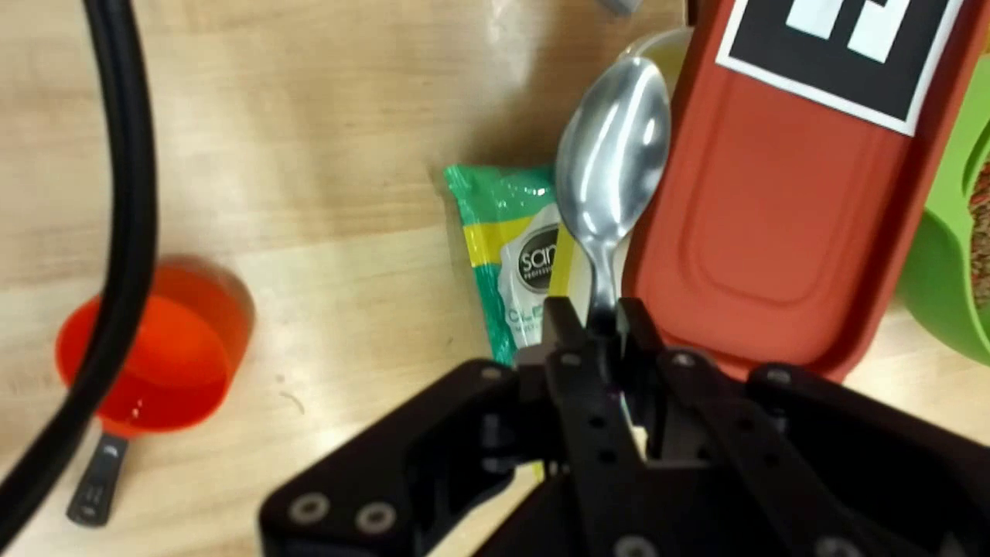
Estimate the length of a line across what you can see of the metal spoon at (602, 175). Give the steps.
Real span ≈ 3.0 cm
Endpoints: (556, 159), (653, 194)
Span in pixels = sqrt((653 - 556)^2 + (194 - 159)^2) = 103 px
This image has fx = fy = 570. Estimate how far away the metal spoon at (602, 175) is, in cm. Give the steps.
Distance from the camera = focal length * real span / span in pixels = 570 * 3.0 / 103 = 16.6 cm
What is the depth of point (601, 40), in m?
0.322
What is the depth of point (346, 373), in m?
0.321
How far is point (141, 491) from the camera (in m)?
0.305
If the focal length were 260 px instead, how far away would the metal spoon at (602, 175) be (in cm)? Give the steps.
Distance from the camera = focal length * real span / span in pixels = 260 * 3.0 / 103 = 7.6 cm
